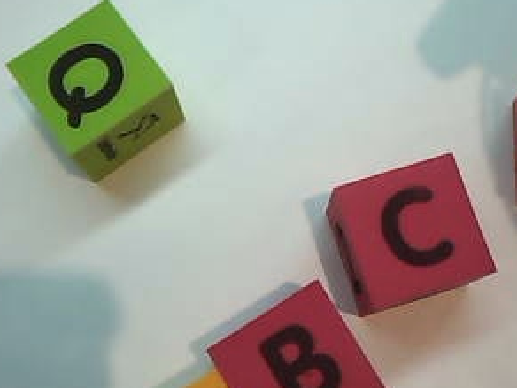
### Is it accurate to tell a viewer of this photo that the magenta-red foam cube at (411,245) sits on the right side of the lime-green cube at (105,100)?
yes

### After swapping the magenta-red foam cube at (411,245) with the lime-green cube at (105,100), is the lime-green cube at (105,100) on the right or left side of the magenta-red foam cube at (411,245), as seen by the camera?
right

